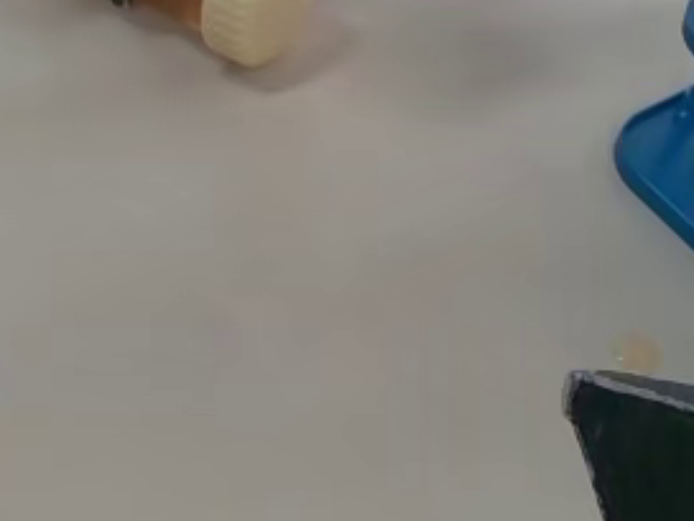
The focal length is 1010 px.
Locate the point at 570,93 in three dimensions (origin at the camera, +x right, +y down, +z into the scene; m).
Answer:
(0.059, -0.045, 0.282)

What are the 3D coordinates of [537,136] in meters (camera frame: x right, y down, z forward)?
(0.048, -0.032, 0.270)

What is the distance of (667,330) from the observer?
0.241 meters

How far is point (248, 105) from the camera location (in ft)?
0.858

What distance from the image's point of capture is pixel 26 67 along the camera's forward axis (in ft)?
0.848

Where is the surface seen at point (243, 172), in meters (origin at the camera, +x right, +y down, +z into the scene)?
(-0.026, -0.022, 0.248)

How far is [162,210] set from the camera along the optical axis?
0.237 m

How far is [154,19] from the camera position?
0.276 m

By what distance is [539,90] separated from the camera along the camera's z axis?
0.919 ft

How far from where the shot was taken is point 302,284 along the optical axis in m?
0.230

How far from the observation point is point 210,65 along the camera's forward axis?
0.881ft

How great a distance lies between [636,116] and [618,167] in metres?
0.015

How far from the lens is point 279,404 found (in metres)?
0.210

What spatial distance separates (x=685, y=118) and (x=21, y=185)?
0.159 metres

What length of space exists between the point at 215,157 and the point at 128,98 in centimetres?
3.0

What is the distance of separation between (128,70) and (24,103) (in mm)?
29
